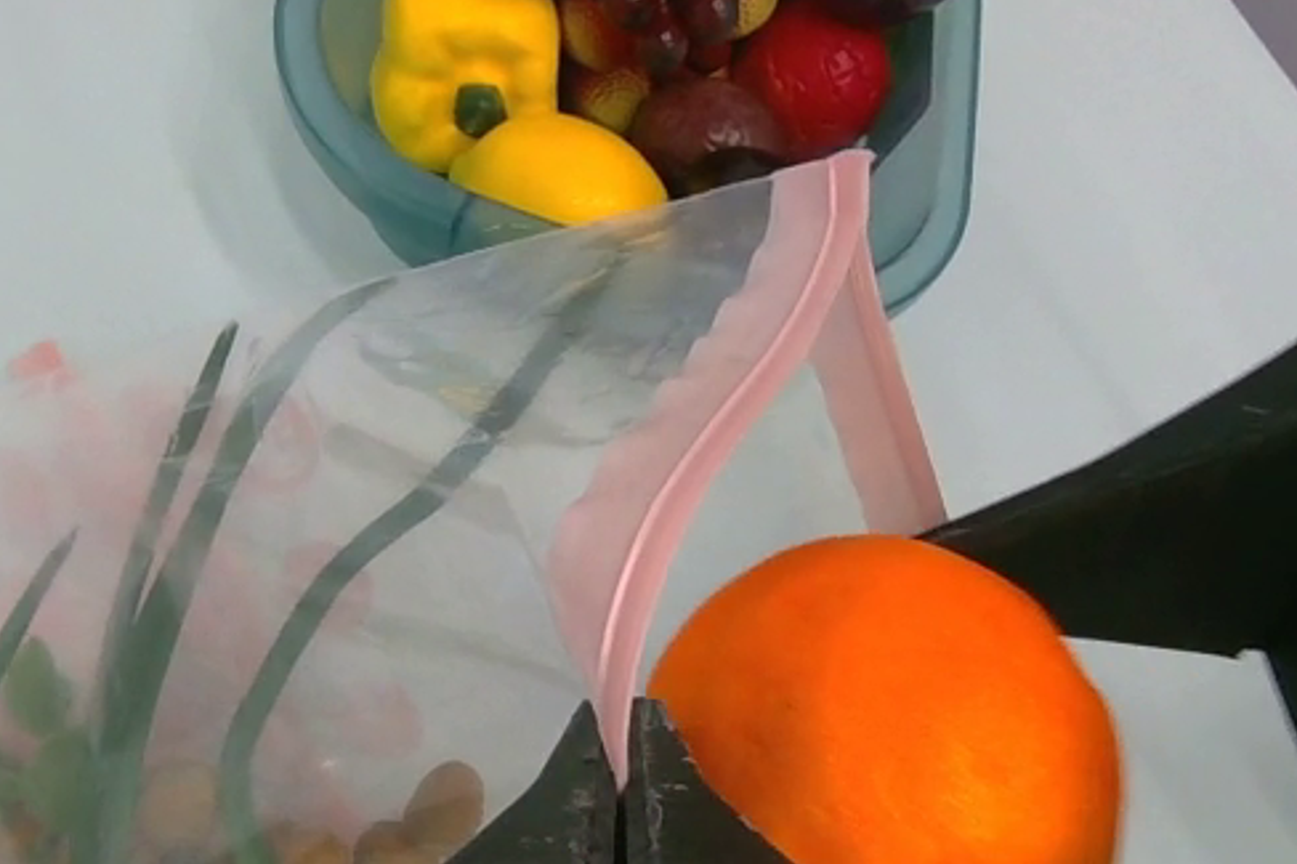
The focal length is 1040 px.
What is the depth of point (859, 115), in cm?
42.1
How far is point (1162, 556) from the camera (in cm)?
17.4
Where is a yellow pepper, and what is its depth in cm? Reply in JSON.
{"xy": [469, 59], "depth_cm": 36.9}
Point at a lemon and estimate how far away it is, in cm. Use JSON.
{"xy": [562, 168], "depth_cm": 35.8}
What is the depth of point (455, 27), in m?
0.363
